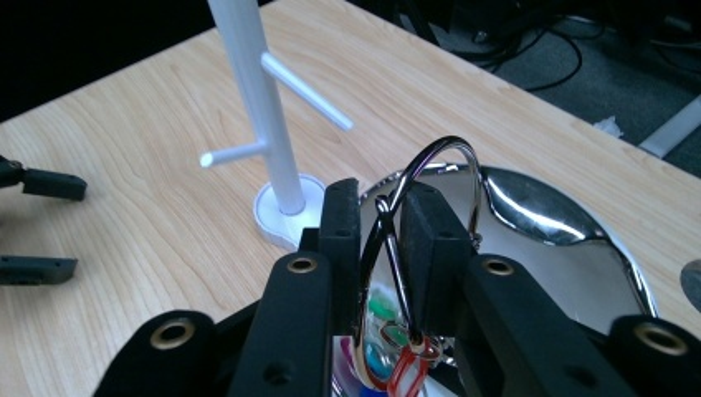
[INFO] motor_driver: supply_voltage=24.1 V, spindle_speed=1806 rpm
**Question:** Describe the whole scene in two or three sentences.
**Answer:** A black two-fingered gripper grasps a metal ring over a light wood-grain tabletop, with colorful items hanging below it. A white stand with pegs and a reflective silver dish are on the table, and the tips of another black gripper show at the left. Beyond the table edge, dark cables lie on the floor.

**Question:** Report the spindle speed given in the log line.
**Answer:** 1806 rpm

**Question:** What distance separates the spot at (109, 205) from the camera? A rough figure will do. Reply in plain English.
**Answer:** The depth of the spot at (109, 205) is 30 cm.

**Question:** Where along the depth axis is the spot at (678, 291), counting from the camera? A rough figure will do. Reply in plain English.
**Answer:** As far as I can tell, the spot at (678, 291) is 23 cm from the camera.

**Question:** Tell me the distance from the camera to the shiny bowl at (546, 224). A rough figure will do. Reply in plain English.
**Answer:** Relative to the camera, the shiny bowl at (546, 224) sits at a depth of 13 cm.

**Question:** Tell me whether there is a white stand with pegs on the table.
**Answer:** Yes, a white stand with pegs is on the table.

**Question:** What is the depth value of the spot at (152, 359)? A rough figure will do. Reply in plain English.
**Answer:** The scene depth at the spot at (152, 359) is 5 cm.

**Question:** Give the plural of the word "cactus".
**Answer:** Cacti (or cactuses)

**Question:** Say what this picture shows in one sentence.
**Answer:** A black gripper holds a shiny metal ring with small colorful items hanging from it, above a wooden table with a white pegged stand and a shiny silver dish.

